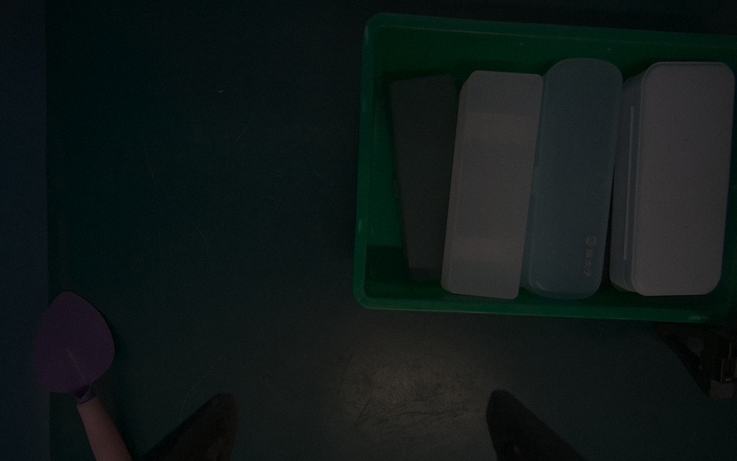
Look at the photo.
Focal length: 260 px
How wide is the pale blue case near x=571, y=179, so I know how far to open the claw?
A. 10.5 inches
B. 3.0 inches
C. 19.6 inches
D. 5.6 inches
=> B. 3.0 inches
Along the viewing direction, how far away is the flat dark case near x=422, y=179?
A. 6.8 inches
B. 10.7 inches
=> B. 10.7 inches
